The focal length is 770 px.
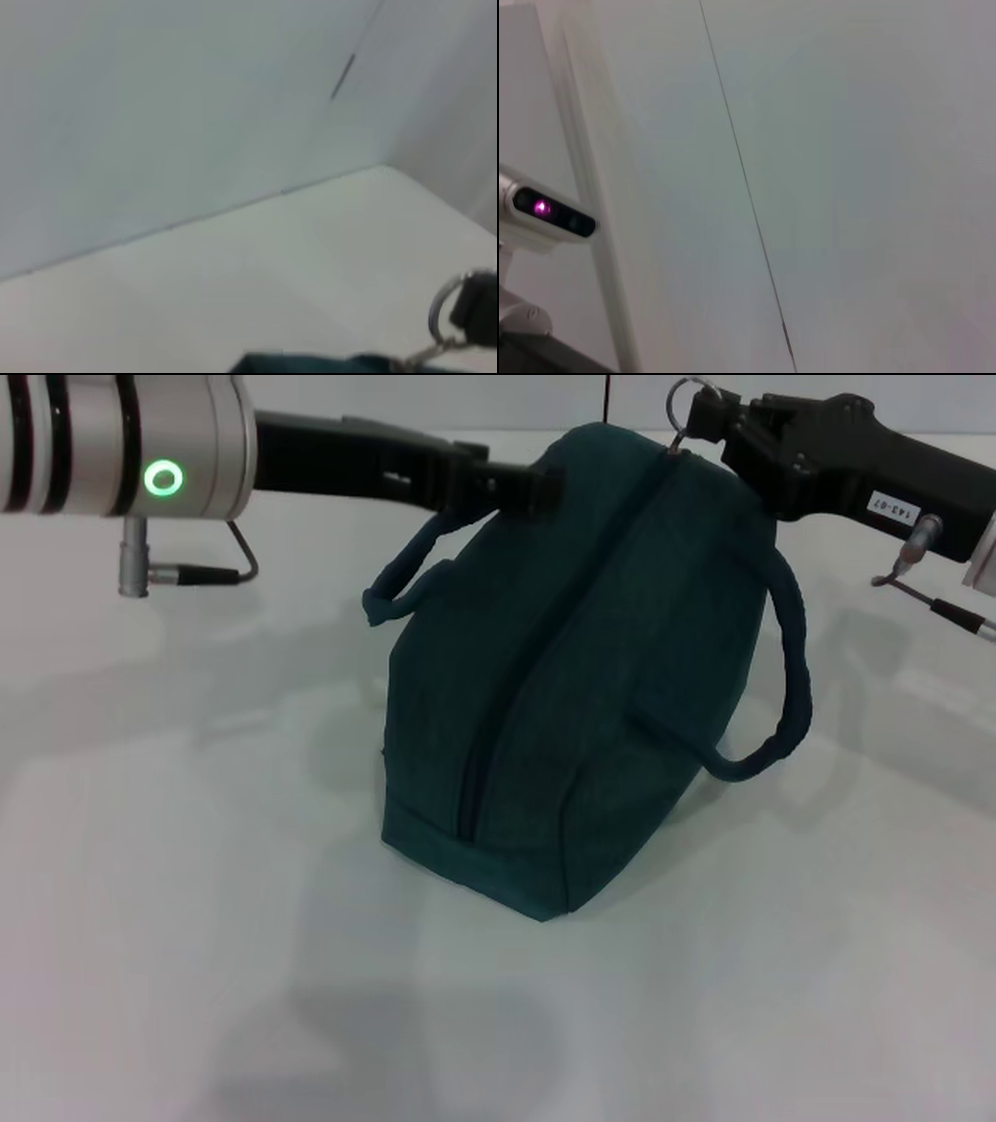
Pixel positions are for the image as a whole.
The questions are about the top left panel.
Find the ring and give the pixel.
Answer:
[444, 310]

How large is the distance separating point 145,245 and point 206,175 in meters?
0.071

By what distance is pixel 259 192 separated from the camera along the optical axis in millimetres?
670

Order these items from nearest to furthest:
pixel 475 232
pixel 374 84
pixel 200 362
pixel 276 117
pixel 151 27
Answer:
1. pixel 151 27
2. pixel 200 362
3. pixel 276 117
4. pixel 374 84
5. pixel 475 232

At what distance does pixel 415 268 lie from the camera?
706 mm

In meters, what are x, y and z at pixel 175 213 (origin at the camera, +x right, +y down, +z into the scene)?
(-0.055, 0.020, 0.578)

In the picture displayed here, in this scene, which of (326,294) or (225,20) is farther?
(326,294)

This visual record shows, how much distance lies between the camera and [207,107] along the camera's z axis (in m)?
0.518

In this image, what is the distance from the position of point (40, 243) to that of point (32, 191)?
52 mm

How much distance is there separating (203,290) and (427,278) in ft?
0.795

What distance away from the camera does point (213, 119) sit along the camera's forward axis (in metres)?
0.533

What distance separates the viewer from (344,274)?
645mm

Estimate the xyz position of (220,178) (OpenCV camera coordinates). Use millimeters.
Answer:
(-22, -6, 600)

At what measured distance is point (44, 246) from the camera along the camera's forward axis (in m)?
0.479

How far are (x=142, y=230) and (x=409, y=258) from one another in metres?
0.275

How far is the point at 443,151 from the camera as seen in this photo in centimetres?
100.6

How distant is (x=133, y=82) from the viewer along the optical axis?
1.440ft

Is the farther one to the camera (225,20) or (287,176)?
(287,176)
